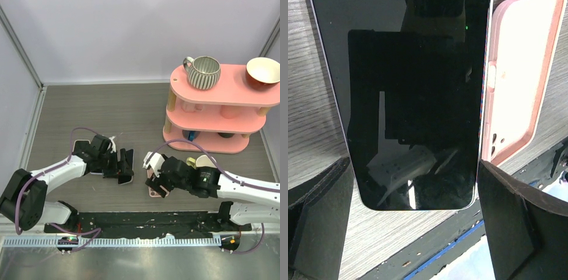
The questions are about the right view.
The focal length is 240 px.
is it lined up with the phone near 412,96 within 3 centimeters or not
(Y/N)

N

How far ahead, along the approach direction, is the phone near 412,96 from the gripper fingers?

1.1 centimeters

